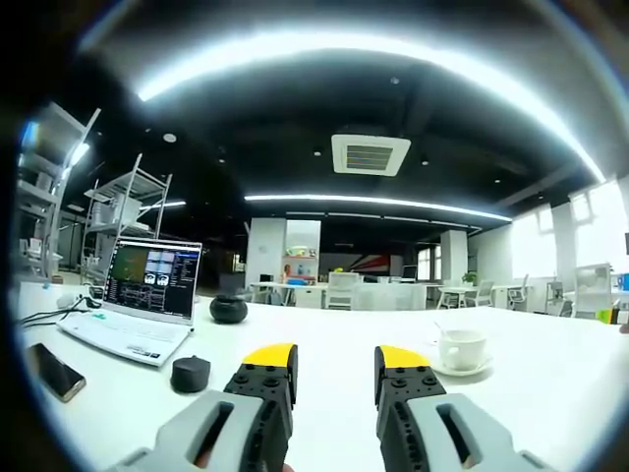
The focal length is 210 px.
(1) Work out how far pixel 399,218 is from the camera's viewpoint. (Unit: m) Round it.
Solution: 5.31 m
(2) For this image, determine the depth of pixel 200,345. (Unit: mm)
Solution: 371 mm
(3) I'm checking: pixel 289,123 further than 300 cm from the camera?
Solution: nope
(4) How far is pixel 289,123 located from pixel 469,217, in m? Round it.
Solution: 4.95 m
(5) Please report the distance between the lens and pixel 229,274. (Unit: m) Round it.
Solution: 5.01 m
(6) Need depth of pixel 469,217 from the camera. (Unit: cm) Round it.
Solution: 464 cm
